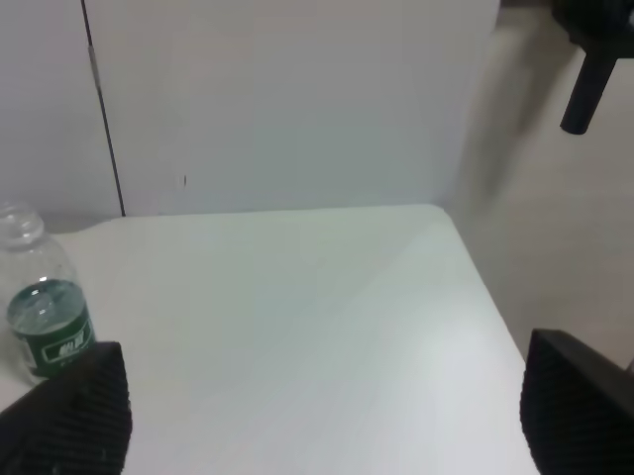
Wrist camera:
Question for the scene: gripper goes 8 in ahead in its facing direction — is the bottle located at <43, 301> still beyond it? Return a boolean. True
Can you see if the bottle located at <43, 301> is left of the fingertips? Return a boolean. True
